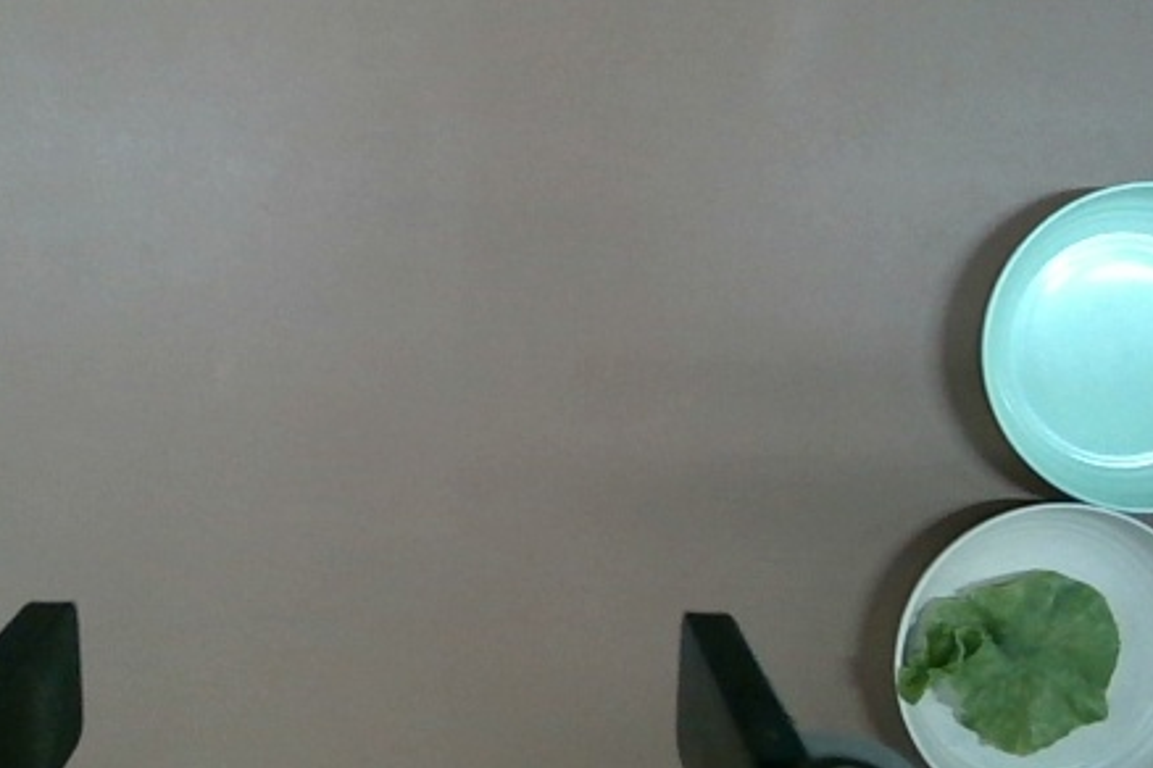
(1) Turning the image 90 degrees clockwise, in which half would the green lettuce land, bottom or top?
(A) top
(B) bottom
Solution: B
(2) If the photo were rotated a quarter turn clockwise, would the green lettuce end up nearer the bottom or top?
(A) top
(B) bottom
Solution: B
